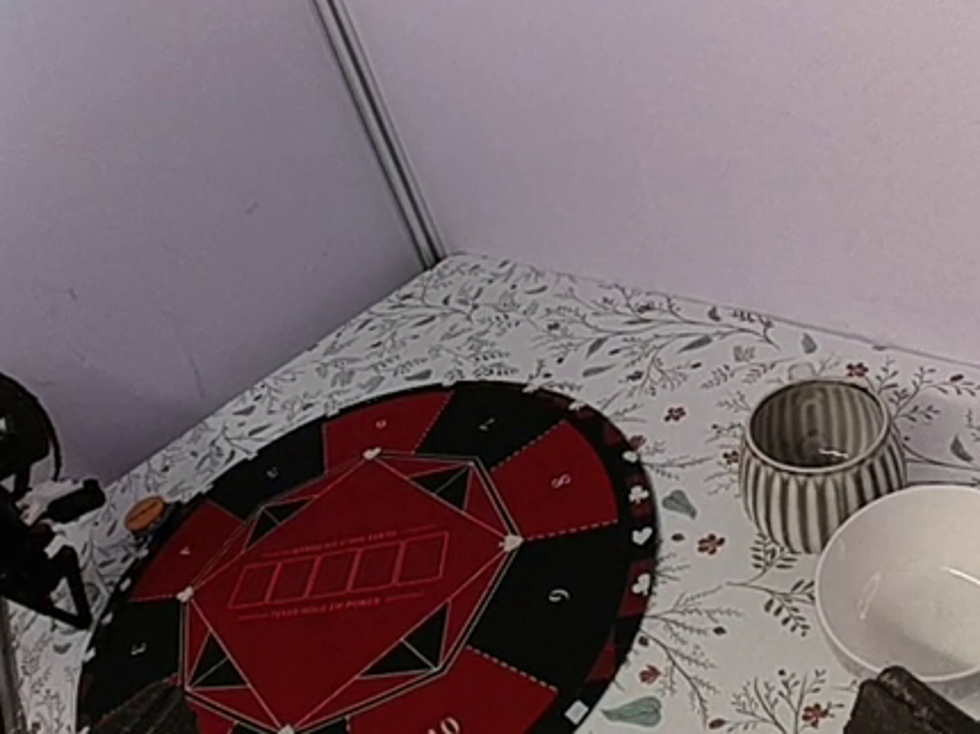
Which vertical rule-of-thirds line is the ribbed grey cup nearer to: left or right? Right.
Moving the ribbed grey cup which way, right or left, would make it more off-centre in the picture? Right.
